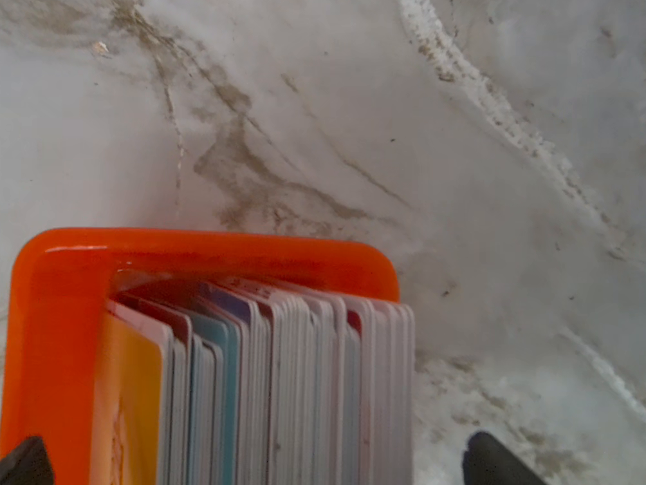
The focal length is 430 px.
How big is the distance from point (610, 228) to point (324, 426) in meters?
0.126

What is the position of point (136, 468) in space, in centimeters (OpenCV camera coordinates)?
(-4.5, 5.0, 10.0)

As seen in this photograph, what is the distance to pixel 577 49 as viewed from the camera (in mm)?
164

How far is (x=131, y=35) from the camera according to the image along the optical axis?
139 millimetres

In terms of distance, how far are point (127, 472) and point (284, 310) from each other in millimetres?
55

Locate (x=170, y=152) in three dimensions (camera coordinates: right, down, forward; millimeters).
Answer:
(-53, -29, 141)

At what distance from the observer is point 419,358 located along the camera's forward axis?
15.4 cm

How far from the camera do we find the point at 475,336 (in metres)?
0.157

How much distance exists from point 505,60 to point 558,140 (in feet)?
0.104

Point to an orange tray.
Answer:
(64, 364)

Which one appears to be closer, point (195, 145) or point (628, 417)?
point (195, 145)

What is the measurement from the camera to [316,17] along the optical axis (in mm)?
149

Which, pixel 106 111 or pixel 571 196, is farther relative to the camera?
pixel 571 196

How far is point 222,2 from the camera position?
144 millimetres

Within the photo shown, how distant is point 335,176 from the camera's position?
150 millimetres

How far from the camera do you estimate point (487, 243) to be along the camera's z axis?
15.8 centimetres

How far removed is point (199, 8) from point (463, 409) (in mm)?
156
